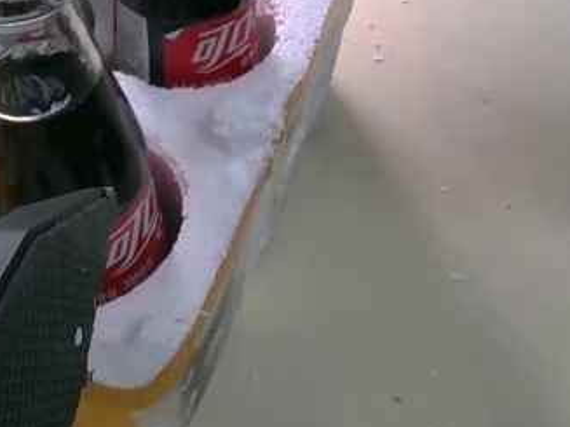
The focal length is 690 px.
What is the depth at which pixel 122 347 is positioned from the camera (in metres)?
0.166

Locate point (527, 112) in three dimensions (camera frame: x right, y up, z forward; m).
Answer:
(0.128, 0.054, 0.360)

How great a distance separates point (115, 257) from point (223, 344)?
0.318 feet

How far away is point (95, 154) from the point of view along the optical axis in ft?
0.510

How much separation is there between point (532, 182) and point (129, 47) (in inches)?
8.04

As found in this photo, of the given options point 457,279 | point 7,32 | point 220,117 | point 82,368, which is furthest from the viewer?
point 457,279

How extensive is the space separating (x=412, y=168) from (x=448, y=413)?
4.69 inches

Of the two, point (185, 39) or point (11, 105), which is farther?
point (185, 39)

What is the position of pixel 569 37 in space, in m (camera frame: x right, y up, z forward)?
(0.172, 0.107, 0.407)

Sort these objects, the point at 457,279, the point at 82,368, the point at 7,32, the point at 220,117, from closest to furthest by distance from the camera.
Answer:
the point at 82,368 < the point at 7,32 < the point at 220,117 < the point at 457,279

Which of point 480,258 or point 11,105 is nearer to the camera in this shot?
point 11,105

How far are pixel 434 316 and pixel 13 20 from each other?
0.661ft

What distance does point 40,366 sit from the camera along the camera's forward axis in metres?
0.076

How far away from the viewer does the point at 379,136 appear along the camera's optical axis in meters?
0.337

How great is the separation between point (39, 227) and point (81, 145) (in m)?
0.076

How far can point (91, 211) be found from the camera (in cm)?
9.3

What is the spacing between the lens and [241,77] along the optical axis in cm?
22.7

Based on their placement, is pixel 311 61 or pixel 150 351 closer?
pixel 150 351

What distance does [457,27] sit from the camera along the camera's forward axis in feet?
1.315

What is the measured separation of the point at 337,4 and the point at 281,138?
73 millimetres

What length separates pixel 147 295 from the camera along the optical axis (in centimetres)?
17.5

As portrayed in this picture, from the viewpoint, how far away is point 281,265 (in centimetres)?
28.5

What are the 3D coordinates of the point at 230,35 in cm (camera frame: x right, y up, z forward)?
(-1.8, 5.9, 22.4)
